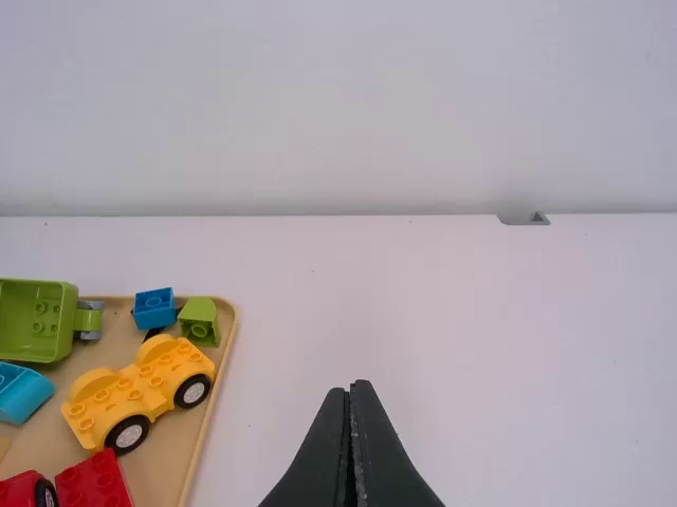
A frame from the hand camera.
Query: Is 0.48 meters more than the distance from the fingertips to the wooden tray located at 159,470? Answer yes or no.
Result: yes
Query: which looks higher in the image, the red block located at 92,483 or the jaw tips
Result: the jaw tips
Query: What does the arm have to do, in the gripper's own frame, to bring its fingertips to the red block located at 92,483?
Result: left 0.148 meters / down 0.149 meters / forward 0.085 meters
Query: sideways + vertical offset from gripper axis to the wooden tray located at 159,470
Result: left 0.123 meters / down 0.168 meters
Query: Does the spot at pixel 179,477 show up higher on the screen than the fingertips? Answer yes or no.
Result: no
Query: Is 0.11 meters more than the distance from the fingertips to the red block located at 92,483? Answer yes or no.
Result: no
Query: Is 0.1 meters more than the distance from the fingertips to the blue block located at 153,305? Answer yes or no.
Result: no
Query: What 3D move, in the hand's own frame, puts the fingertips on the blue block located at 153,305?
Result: left 0.171 meters / down 0.125 meters / forward 0.236 meters
